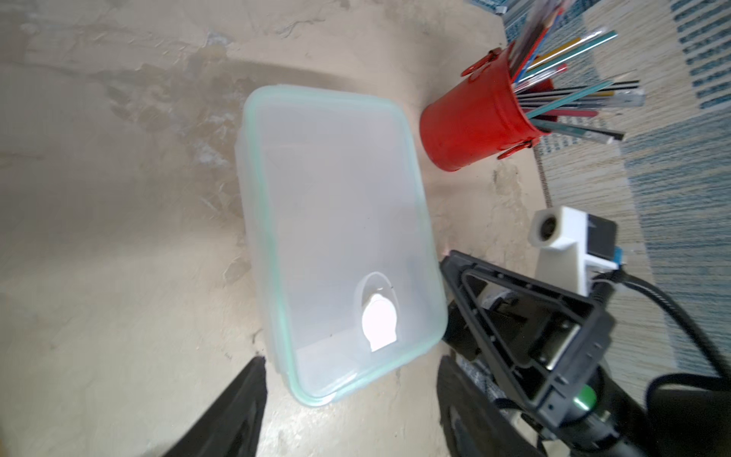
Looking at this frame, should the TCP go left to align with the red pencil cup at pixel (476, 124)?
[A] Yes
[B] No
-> B
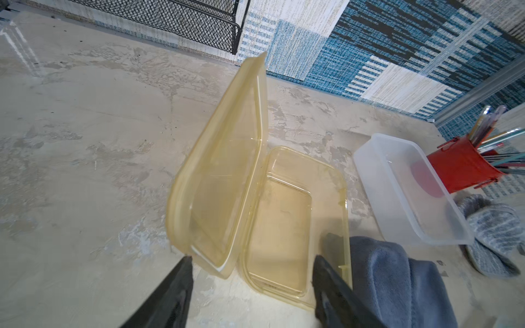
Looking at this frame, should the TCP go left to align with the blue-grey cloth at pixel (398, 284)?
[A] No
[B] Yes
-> A
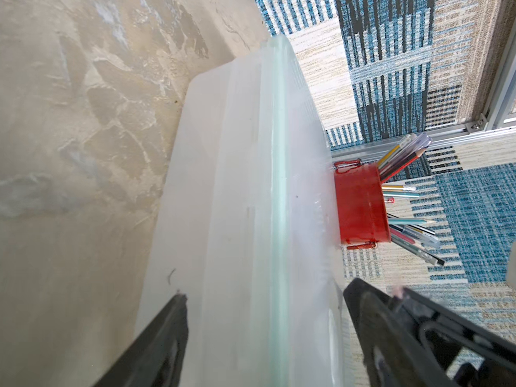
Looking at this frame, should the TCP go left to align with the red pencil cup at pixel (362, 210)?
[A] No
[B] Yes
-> A
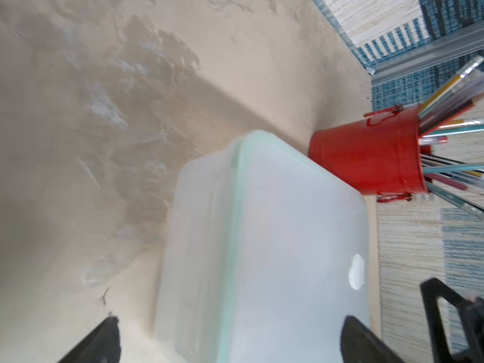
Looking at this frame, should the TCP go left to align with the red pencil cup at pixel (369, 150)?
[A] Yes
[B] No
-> B
